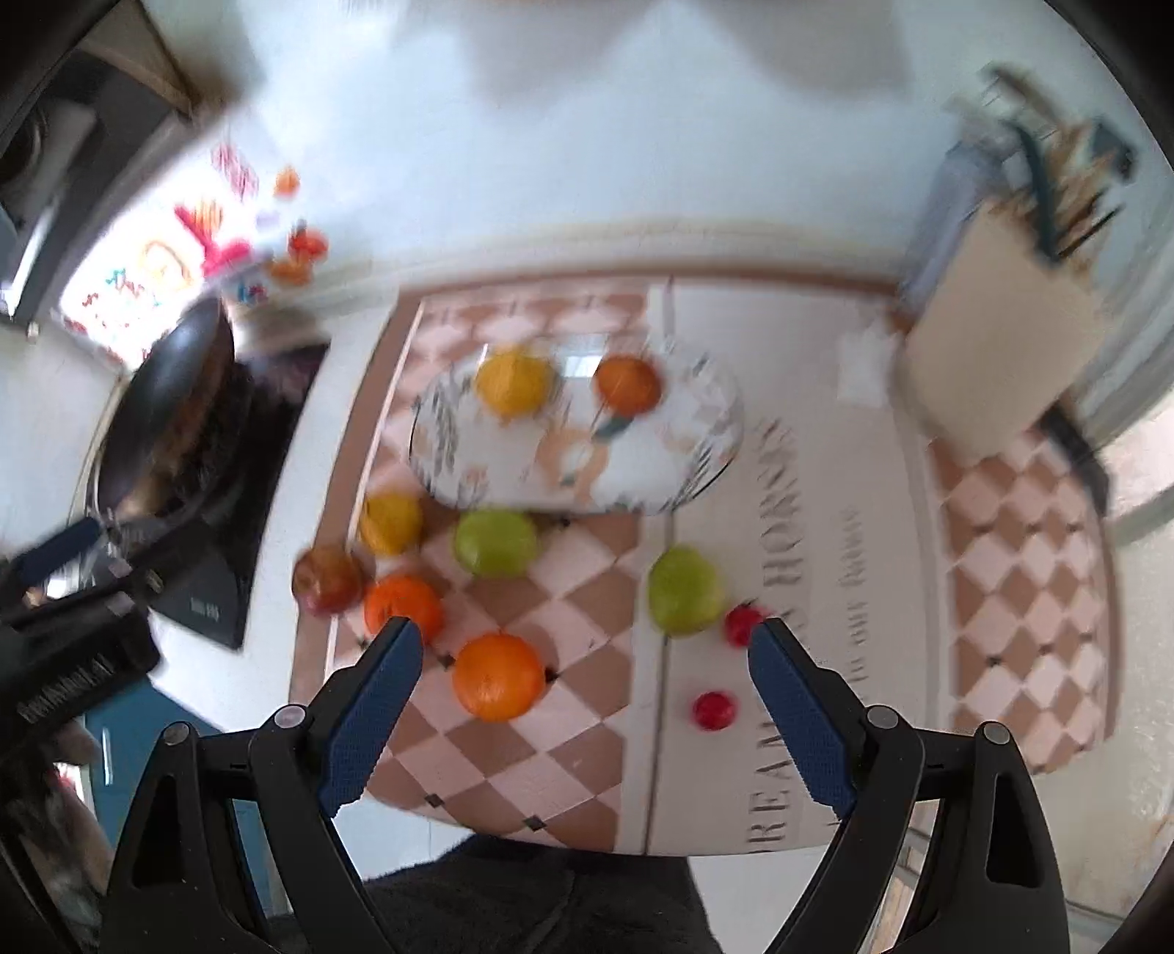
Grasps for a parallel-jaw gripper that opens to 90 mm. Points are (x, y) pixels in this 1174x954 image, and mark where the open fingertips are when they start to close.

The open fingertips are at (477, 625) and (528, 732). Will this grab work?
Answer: Yes

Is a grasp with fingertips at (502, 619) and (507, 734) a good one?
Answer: Yes

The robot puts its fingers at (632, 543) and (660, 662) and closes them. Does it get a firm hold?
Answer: No

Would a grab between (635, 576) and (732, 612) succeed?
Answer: Yes

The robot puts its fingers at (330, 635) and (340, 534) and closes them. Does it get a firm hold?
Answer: Yes

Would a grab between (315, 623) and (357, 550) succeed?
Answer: Yes

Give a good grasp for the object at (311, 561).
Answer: [[319, 629], [345, 538]]

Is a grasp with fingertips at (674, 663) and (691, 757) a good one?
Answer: No

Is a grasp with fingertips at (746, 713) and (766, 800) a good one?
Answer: No

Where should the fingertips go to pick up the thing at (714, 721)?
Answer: [[691, 737], [734, 680]]

